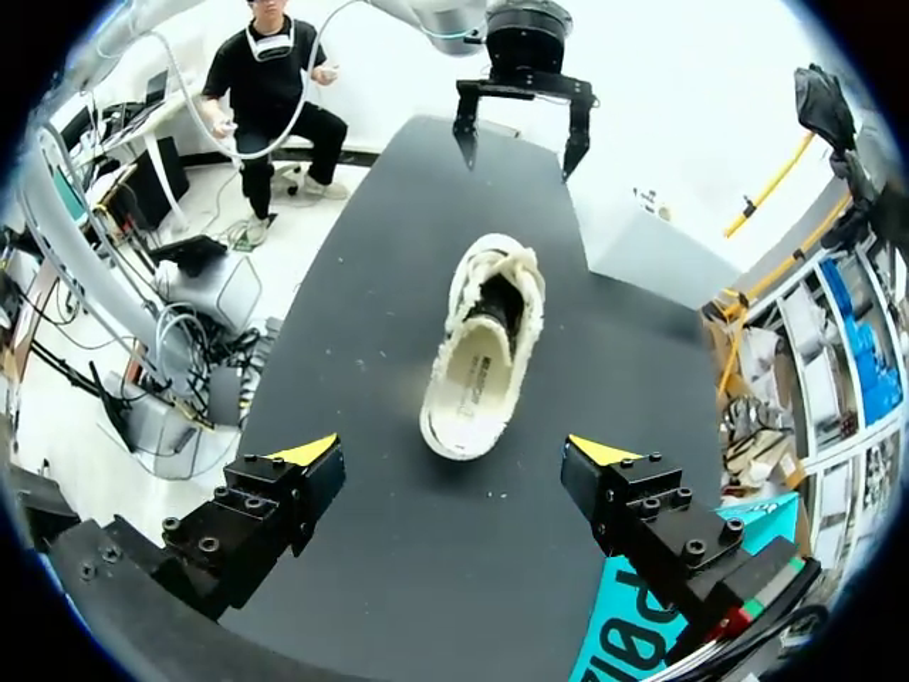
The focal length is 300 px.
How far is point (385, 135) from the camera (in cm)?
143.3
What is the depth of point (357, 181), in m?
1.482
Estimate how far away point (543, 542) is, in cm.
24.4
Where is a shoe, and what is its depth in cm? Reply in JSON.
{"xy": [497, 294], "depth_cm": 28.7}
